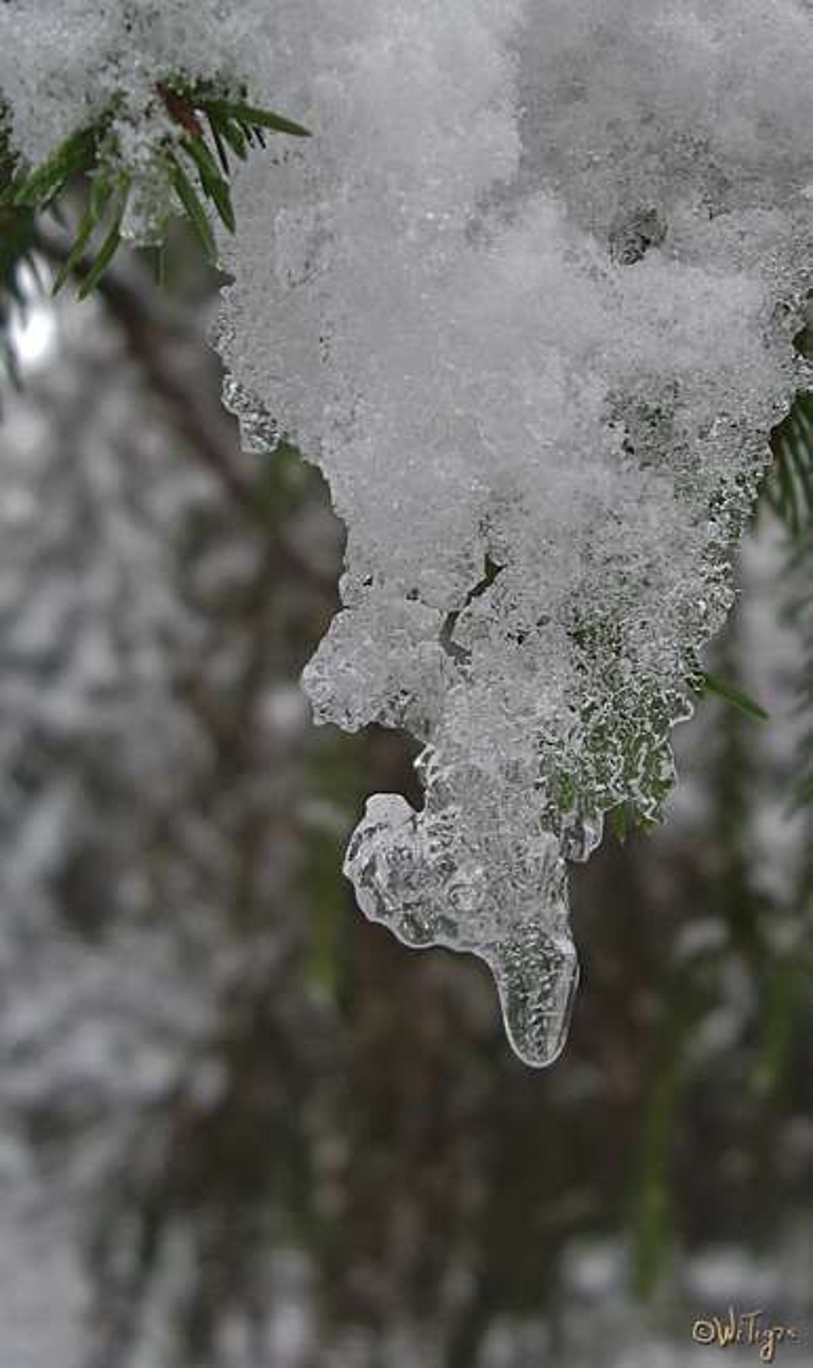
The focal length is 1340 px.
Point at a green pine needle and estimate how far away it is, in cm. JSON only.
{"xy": [194, 213], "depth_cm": 14.9}
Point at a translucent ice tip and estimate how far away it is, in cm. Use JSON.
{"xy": [536, 994], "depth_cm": 18.5}
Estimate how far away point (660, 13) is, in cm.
16.3
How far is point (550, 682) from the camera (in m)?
0.163
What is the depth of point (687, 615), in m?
0.161
